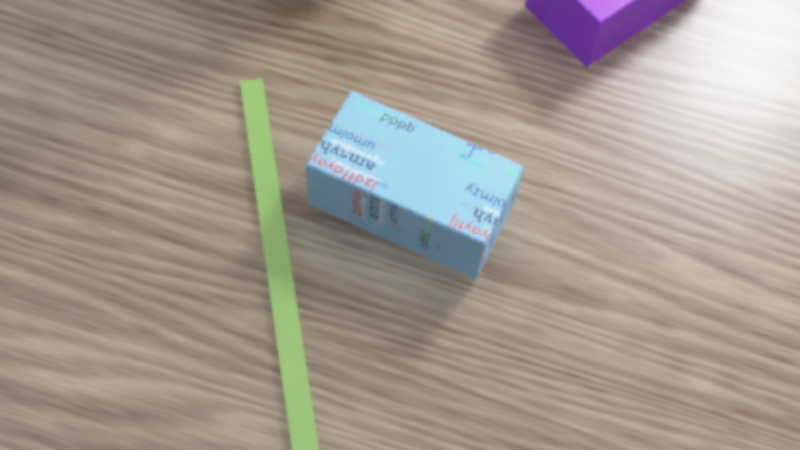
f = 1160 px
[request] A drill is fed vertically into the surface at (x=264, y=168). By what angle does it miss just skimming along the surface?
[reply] about 90 deg
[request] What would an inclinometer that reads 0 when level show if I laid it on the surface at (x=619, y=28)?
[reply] about 90 deg
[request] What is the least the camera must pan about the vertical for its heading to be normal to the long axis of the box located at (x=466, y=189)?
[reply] about 26 deg
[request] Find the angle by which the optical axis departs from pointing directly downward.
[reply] about 27 deg
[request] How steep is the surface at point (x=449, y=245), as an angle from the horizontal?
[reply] about 90 deg
